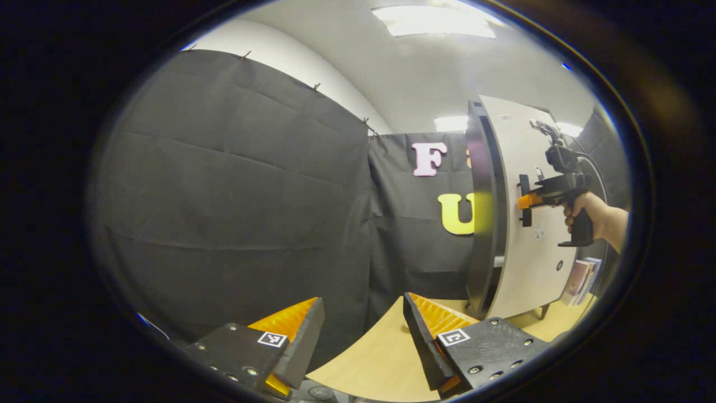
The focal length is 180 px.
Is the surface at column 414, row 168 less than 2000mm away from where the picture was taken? yes
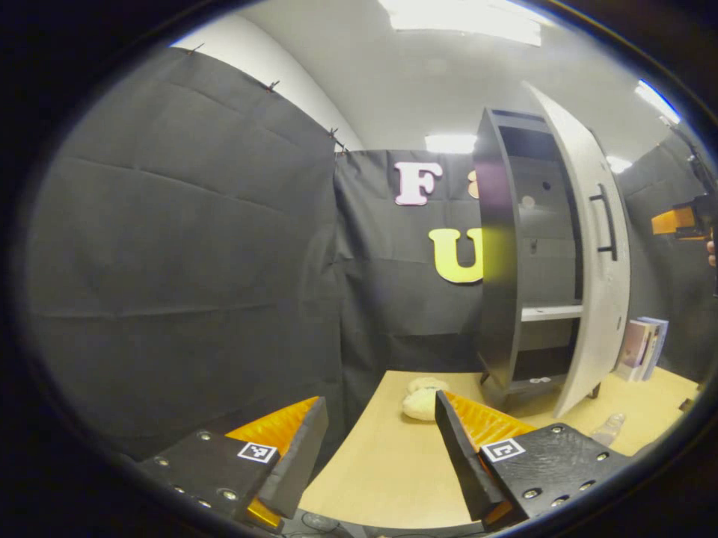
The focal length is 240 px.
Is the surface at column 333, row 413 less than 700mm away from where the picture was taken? no
